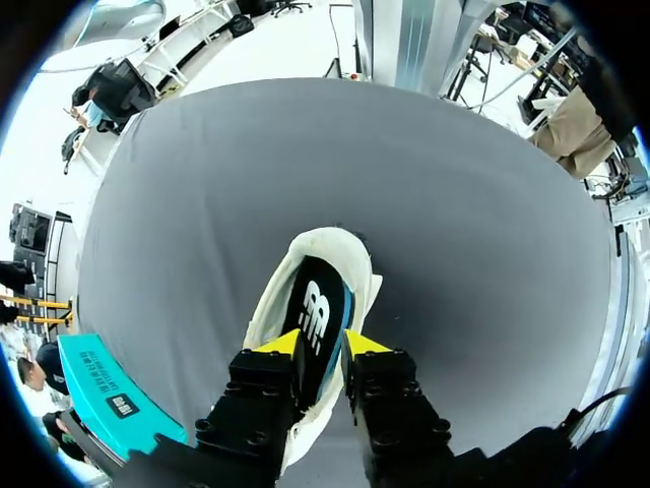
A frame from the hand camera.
The distance between the camera and the insole at (317, 306) comes out to 14 cm.
The distance between the camera and point (144, 261) comes out to 27 cm.
The distance between the camera and point (354, 125) comes out to 26 cm.
The distance between the camera and point (316, 178) comes out to 25 cm.
